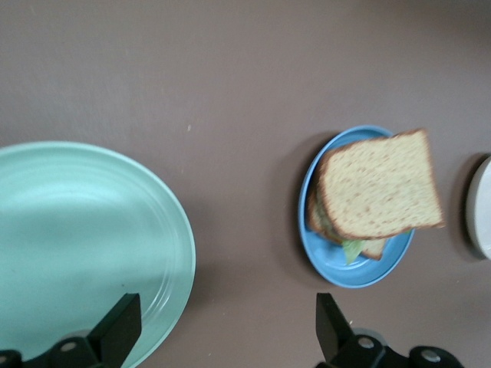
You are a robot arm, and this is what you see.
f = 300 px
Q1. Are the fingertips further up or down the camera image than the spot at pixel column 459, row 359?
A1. up

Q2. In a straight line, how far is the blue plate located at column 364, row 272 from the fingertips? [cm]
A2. 27.8

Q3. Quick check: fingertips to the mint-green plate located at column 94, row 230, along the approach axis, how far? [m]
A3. 0.084

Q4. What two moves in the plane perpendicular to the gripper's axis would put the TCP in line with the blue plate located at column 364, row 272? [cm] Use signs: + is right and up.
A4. [16.1, -6.8]

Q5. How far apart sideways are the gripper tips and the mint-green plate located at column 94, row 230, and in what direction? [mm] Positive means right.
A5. -117

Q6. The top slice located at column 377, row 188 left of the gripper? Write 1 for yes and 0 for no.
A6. 0

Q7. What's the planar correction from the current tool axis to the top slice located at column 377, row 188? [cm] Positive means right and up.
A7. [15.3, 4.7]

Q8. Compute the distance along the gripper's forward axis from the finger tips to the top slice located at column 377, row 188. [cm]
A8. 16.8

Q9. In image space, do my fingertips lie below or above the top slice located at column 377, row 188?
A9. below

